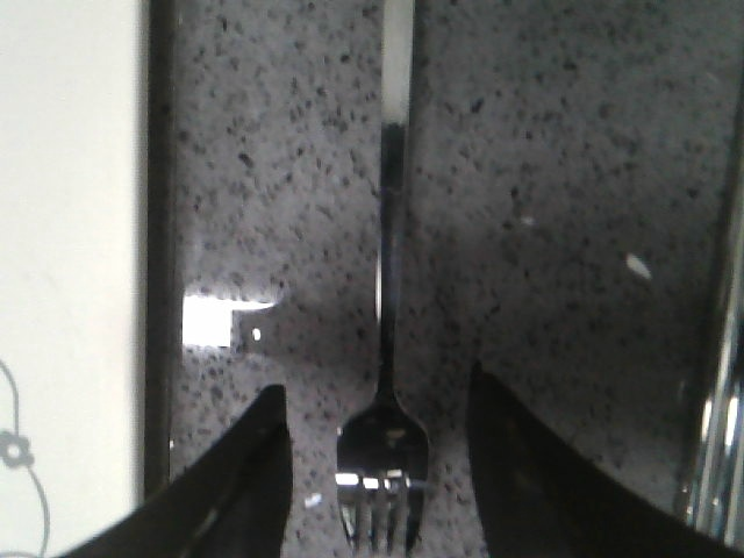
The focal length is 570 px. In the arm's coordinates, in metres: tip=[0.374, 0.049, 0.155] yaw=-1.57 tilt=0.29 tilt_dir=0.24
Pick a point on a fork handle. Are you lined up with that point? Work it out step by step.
Fork handle: at (396, 148)
Going straight down, the gripper lands at: (391, 376)
Gap right in the picture ≈ 0.003 m
Gap up in the picture ≈ 0.060 m
Picture right, in the arm's axes = (cos(yaw), sin(yaw)) = (cos(-1.57), sin(-1.57)) = (0.001, -1.000)
Picture up, in the arm's axes = (-sin(yaw), cos(yaw)) = (1.000, 0.001)
Move = gap right × picture right + gap up × picture up = 0.003 × (0.001, -1.000) + 0.060 × (1.000, 0.001) = (0.060, -0.003) m
Target = tip + move = (0.374, 0.049) + (0.060, -0.003) = (0.434, 0.046) m
Distance to move = √(0.060² + (-0.003)²) = 0.060 m
Lined up (within 0.02 m)? 0.060 ≥ 0.02, so no
